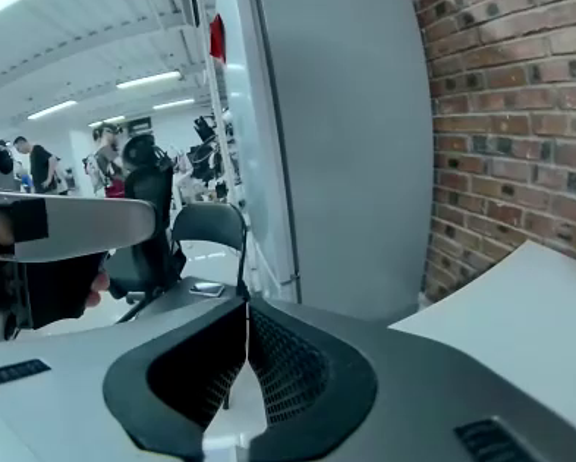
Input: Where along the depth axis is the spot at (97, 27), counting from the camera (cm)?
Output: That's 130.7 cm.
Input: which is deeper the spot at (141, 255) or the spot at (280, 179)
Output: I think the spot at (141, 255).
Input: Depth to the spot at (260, 109), please. (in cm)
Output: It's 40.0 cm away.
Input: Say the depth of the spot at (62, 107). (in cm)
Output: Somewhere near 221.4 cm.
Input: Tell me the distance from the viewpoint to the spot at (422, 242). (in cm)
Output: Roughly 72.5 cm.
Input: What distance is the spot at (361, 206) from the camera at (cm)?
Output: Estimated at 57.6 cm.
